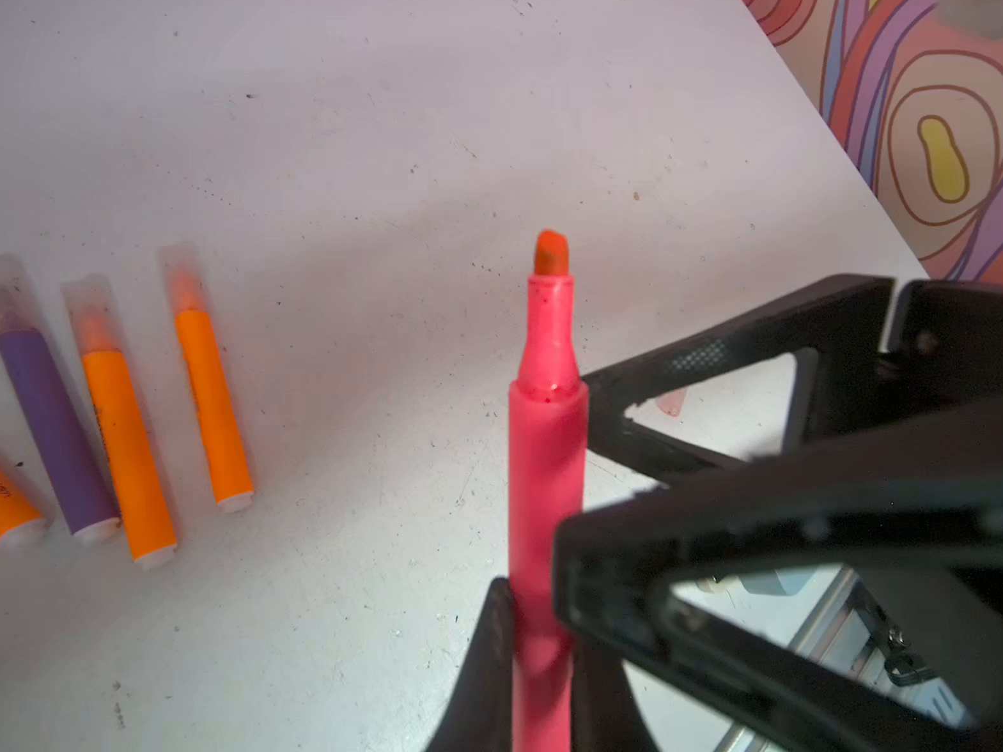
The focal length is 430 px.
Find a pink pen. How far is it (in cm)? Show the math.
Location: (550, 396)
Endpoints: (509, 490), (582, 492)
Size in pixels = √((582 − 509)² + (492 − 490)²) = 73 px
Actual size ≈ 1.4 cm
Depth = focal length × actual size / size in pixels = 430 × 1.4 / 73 = 8.2 cm
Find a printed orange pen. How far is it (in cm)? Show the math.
Location: (89, 300)
Endpoints: (82, 280), (159, 565)
Size in pixels = √((159 − 82)² + (565 − 280)²) = 295 px
Actual size ≈ 14.2 cm
Depth = focal length × actual size / size in pixels = 430 × 14.2 / 295 = 20.7 cm
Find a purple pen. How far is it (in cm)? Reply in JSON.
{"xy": [85, 478], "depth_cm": 19.2}
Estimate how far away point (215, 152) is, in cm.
26.1
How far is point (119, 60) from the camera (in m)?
0.257
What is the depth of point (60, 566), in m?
0.189
